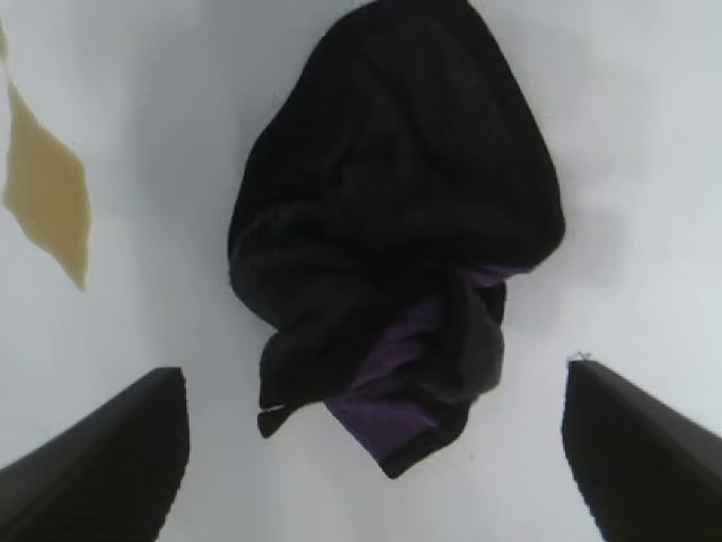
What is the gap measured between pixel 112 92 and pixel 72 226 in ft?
0.198

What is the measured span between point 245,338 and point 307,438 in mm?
47

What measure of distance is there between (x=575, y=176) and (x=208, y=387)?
0.165 meters

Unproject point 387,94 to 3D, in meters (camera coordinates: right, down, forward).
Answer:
(0.007, -0.047, 0.167)

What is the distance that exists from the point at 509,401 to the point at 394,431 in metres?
0.040

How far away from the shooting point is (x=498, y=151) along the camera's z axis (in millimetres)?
163

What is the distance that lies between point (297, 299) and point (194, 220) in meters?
0.080

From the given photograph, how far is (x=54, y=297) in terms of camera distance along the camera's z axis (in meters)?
0.258

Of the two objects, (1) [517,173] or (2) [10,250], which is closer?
(1) [517,173]

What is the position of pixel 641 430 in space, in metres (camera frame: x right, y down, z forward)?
(0.043, 0.027, 0.092)

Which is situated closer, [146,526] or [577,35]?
[146,526]

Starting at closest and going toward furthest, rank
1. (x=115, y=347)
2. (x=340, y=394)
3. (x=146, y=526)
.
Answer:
(x=146, y=526) → (x=340, y=394) → (x=115, y=347)

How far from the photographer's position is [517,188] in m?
0.164

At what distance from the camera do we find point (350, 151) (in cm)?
17.2

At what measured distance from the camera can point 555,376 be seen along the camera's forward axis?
188 millimetres

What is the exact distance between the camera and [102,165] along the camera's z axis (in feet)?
0.759

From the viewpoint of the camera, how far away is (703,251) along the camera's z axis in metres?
0.165

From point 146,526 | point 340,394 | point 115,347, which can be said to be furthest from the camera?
point 115,347

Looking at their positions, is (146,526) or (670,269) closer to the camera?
(146,526)

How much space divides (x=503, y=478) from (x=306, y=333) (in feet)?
0.313

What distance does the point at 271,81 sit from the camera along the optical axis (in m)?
0.199

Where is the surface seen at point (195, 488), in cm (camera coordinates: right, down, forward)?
(-7.4, 10.1, 25.6)

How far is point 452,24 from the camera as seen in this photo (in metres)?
0.163
